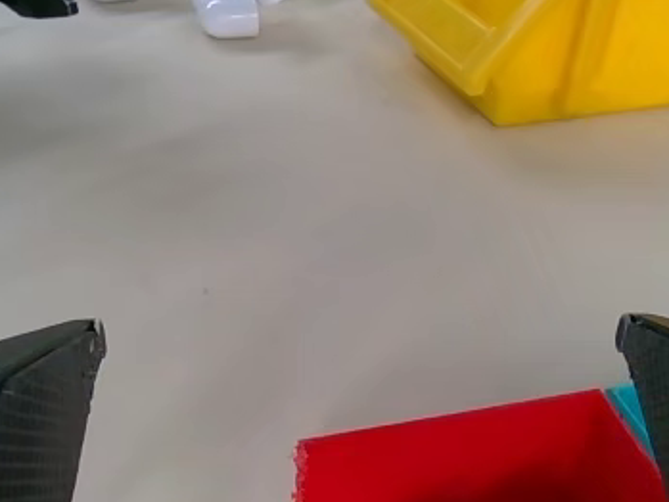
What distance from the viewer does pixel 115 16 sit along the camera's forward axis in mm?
459

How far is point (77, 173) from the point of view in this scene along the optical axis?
308 millimetres

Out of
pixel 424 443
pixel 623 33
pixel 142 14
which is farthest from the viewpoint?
pixel 142 14

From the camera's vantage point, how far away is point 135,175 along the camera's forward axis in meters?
0.309

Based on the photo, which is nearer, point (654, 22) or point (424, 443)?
point (424, 443)

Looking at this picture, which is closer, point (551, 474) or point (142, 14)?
point (551, 474)

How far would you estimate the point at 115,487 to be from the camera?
0.186 metres

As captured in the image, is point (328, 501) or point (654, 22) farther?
point (654, 22)

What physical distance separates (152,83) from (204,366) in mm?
207

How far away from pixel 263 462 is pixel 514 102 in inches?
8.94

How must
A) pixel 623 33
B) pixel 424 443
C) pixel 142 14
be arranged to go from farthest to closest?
pixel 142 14, pixel 623 33, pixel 424 443

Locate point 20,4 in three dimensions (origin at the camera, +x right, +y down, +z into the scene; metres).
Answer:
(-0.129, -0.101, 0.316)

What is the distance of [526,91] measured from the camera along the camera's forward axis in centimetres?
35.3

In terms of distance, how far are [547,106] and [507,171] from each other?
0.052 m

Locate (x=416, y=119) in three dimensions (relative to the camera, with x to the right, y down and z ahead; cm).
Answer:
(4.0, -6.3, 36.9)

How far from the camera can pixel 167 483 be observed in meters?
0.187

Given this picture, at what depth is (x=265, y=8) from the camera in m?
0.482

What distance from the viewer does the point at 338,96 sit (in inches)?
15.21

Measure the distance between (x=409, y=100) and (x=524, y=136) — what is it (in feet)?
0.204

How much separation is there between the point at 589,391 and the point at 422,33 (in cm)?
25.2

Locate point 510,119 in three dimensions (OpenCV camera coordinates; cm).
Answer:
(8.4, -6.2, 36.3)

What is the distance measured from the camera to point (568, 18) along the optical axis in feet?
1.088

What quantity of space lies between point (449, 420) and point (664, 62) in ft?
0.894
